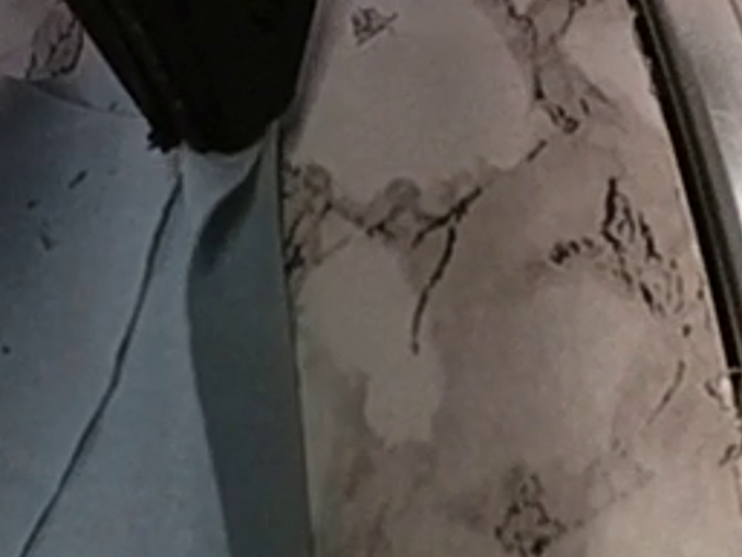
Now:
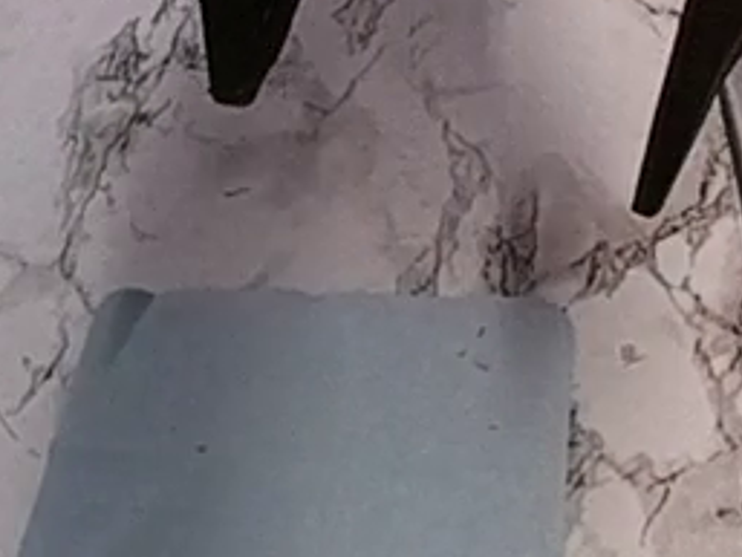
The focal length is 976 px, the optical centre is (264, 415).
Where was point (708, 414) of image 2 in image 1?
[516, 81]
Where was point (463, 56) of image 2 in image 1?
out of view
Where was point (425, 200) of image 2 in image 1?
out of view
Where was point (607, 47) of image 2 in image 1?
out of view
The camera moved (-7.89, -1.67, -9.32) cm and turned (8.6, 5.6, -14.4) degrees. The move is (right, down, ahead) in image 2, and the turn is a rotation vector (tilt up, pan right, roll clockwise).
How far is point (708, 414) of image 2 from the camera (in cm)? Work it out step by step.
In image 1: (516, 81)
Lens distortion: too large to triangulate
Depth ≈ 21.8 cm
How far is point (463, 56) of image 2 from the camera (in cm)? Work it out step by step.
In image 1: out of view, so can't triangulate
Depth ≈ 30.5 cm
